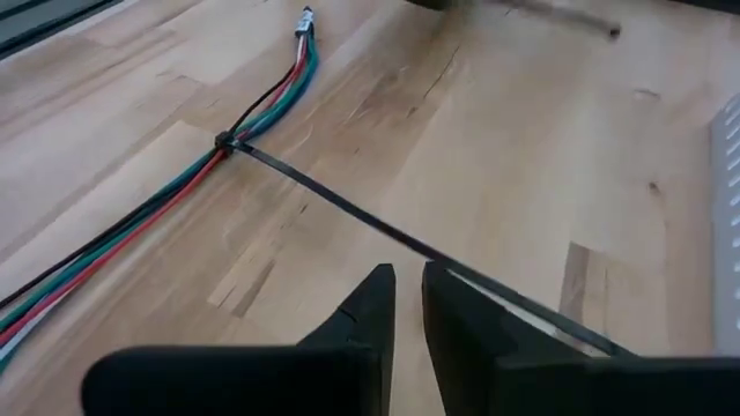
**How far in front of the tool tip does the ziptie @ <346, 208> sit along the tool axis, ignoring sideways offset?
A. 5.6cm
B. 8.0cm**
B. 8.0cm

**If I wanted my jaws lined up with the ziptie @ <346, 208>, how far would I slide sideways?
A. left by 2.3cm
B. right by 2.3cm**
A. left by 2.3cm

